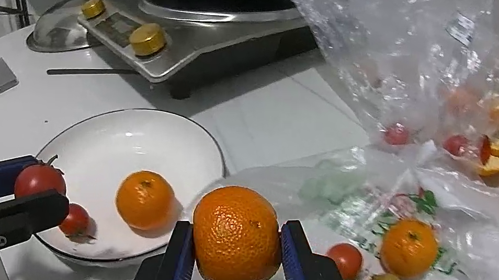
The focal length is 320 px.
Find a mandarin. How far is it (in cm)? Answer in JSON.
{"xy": [144, 199], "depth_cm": 21.4}
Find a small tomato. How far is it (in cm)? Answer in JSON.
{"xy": [76, 220], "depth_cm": 21.1}
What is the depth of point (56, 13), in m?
0.583
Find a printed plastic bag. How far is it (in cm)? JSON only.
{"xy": [399, 200], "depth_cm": 24.1}
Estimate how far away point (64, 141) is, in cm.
28.2
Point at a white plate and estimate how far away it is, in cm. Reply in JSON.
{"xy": [132, 122], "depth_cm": 31.4}
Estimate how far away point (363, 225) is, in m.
0.244
